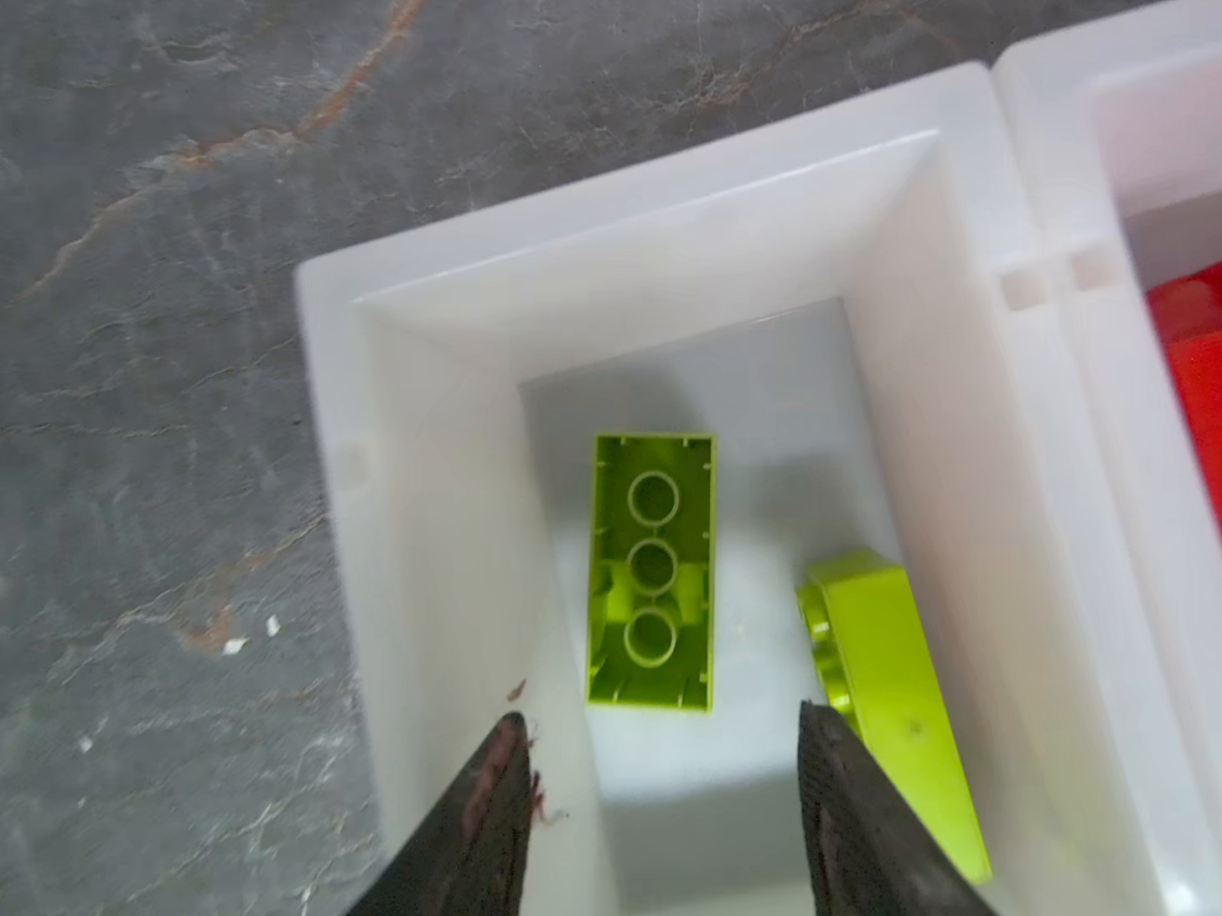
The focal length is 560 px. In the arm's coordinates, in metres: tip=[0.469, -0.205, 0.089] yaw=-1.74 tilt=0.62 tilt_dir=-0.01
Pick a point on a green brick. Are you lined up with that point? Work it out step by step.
Green brick: at (651, 569)
Going straight down, the gripper lands at: (683, 679)
Offset right in the image ≈ -0.007 m
Offset up in the image ≈ 0.025 m
Image right, in the arm's axes = (cos(yaw), sin(yaw)) = (cos(-1.74), sin(-1.74)) = (-0.168, -0.986)
Image up, in the arm's axes = (-sin(yaw), cos(yaw)) = (0.986, -0.168)
Move = offset right · image right + offset up · image up = -0.007 · (-0.168, -0.986) + 0.025 · (0.986, -0.168) = (0.026, 0.003) m
Target = tip + move = (0.469, -0.205) + (0.026, 0.003) = (0.495, -0.202) m
Length of the move = √(0.026² + 0.003²) = 0.026 m
Lined up (within 0.02 m)? 0.026 ≥ 0.02, so no
